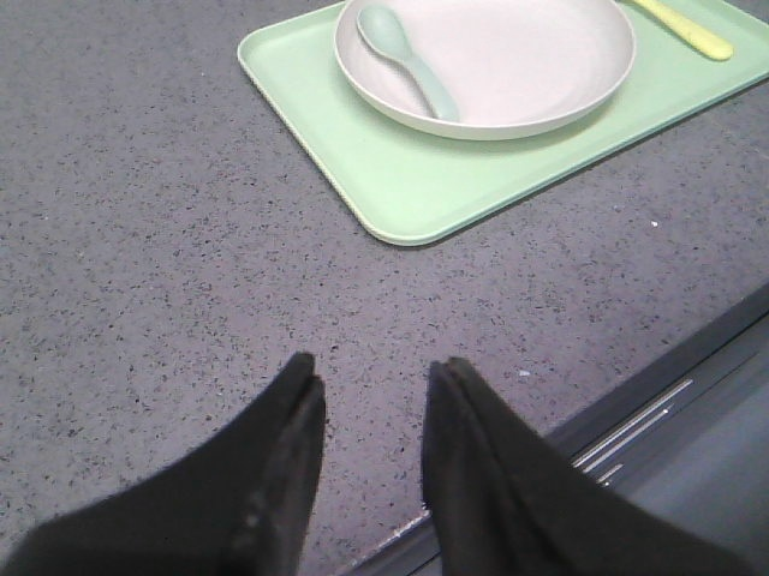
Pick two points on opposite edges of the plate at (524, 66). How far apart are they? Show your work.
Real size: about 20.2 cm
Edge pixels: (343, 70), (630, 70)
Size in the image = 630 - 343 = 287 px
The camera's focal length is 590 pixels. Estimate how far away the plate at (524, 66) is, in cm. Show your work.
Depth = focal length * real size / size in the image = 590 * 20.2 / 287 = 41.5 cm
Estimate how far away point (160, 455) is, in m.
0.288
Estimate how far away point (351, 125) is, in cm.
42.8
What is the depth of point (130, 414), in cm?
30.2
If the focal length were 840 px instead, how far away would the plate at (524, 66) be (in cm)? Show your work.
Depth = focal length * real size / size in the image = 840 * 20.2 / 287 = 59.1 cm
